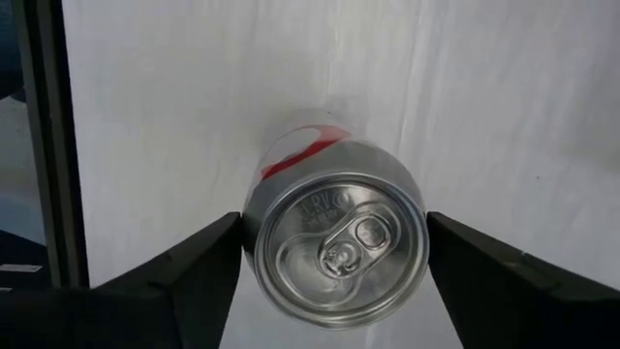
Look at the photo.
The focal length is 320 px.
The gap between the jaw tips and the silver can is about 0.5 cm.
